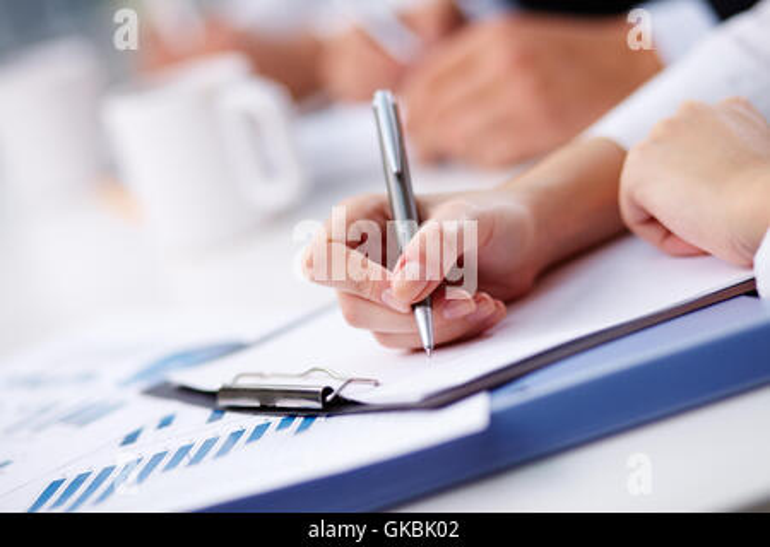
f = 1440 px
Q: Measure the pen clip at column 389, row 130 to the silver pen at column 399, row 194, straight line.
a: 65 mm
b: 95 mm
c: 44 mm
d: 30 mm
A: d
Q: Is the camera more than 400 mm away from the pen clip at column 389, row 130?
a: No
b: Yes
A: b
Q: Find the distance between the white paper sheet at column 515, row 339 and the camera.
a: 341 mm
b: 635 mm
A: b
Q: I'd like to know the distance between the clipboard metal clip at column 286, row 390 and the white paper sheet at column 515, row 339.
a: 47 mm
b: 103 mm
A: b
